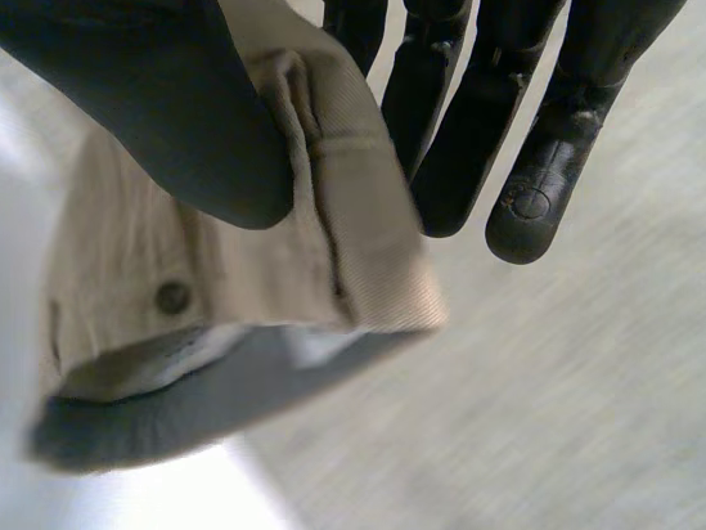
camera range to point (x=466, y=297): 59.1 centimetres
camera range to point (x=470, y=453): 57.5 centimetres
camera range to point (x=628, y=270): 55.9 centimetres
